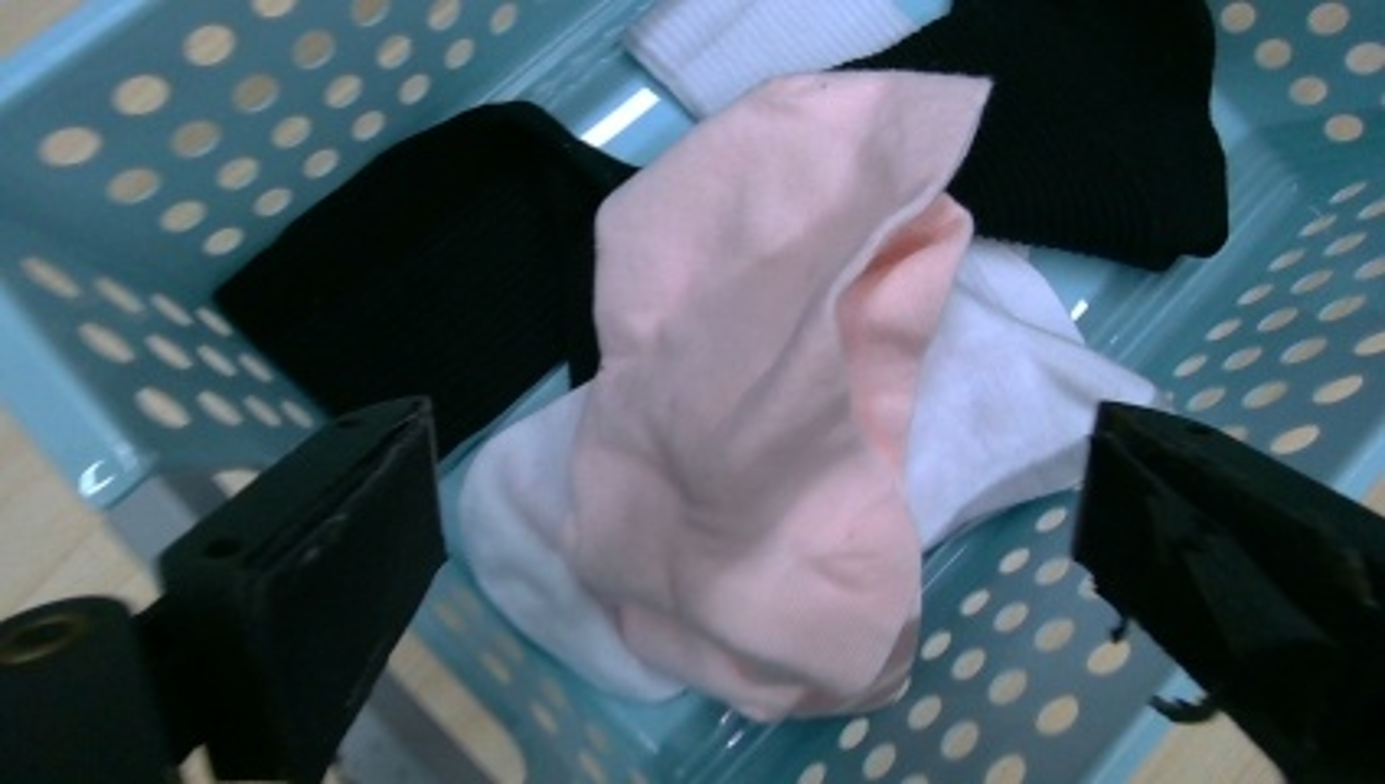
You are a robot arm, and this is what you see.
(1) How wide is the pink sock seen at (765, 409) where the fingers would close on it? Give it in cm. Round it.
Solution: about 7 centimeters
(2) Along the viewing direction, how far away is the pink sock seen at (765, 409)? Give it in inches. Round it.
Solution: about 6 inches
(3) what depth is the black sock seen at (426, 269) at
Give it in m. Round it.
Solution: about 0.19 meters
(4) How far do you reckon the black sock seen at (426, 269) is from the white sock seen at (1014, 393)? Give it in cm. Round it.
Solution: about 15 centimeters
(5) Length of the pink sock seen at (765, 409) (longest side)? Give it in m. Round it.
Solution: about 0.14 meters
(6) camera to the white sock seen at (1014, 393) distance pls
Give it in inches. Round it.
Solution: about 7 inches
